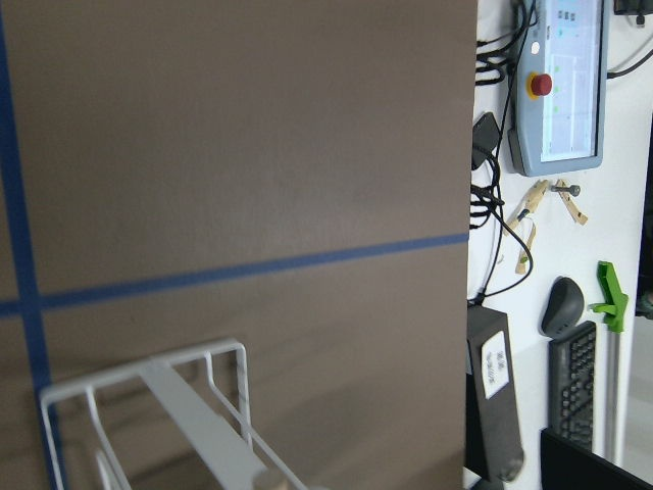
Query: Depth check: is the spot at pixel [621, 398] in front of the spot at pixel [458, 271] from the camera's point of view?
Result: nope
Query: Guess how far the spot at pixel [549, 111] is from the lens. Give it in cm. Tell me briefly.
Result: Roughly 68.3 cm.
Query: Camera-to-spot at pixel [23, 424] range (cm)? Answer in a sentence.
Result: Its depth is about 28.4 cm.
Query: Camera-to-spot at pixel [540, 129] range (cm)? Tell me briefly.
Result: 67.2 cm from the camera.
Query: Which is nearer in depth, the spot at pixel [221, 95] or the spot at pixel [600, 323]? Tell me briefly.
Result: Should be the spot at pixel [221, 95].
